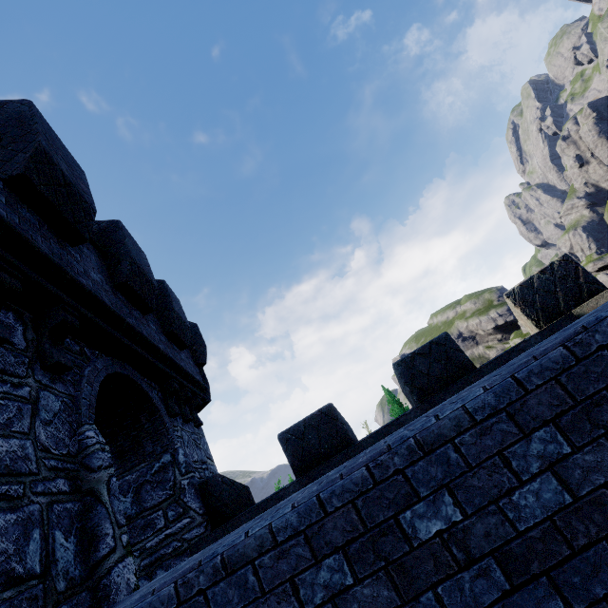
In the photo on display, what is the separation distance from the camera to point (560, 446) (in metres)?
1.81

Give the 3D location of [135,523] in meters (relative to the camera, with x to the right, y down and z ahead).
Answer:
(-3.29, 4.29, 5.93)

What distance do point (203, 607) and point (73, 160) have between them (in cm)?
669

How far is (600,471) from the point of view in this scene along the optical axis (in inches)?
68.2

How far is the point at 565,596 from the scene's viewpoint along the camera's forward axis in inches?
62.9

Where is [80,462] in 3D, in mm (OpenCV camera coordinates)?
(-2656, 1878, 3609)

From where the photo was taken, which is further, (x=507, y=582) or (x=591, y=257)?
(x=591, y=257)

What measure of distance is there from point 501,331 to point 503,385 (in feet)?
276

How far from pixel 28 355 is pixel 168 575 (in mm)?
2942

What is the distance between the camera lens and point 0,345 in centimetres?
312

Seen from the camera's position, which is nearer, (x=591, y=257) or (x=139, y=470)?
(x=139, y=470)

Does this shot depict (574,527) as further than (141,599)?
No

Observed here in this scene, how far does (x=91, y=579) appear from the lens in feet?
9.93

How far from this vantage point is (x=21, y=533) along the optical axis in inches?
101

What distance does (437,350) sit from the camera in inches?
247

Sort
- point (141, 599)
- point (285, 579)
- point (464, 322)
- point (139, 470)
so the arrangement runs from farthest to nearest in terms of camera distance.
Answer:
point (464, 322), point (139, 470), point (141, 599), point (285, 579)

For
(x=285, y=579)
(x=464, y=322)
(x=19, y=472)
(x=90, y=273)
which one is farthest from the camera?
(x=464, y=322)

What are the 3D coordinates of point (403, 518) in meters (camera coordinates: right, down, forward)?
(0.61, 1.32, 1.87)

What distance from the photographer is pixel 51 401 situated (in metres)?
3.64

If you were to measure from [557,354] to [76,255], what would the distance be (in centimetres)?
632

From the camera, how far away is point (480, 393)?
6.64 feet

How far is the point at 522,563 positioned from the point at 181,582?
82.6 inches

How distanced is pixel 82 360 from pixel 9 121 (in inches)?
142
